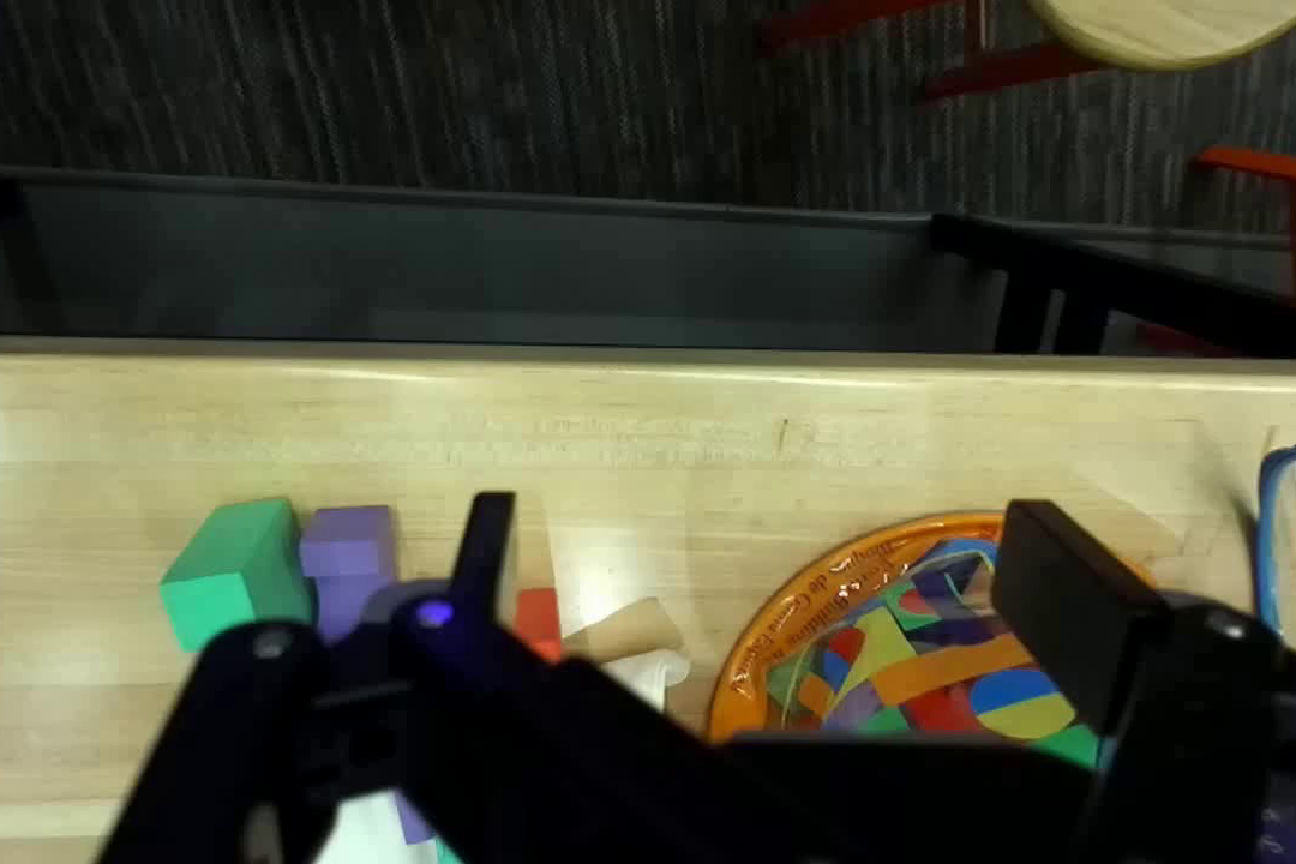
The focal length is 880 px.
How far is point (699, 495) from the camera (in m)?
0.47
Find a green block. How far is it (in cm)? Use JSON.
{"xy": [233, 583], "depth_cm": 38.1}
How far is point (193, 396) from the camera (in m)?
0.43
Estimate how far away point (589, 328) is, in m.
1.48
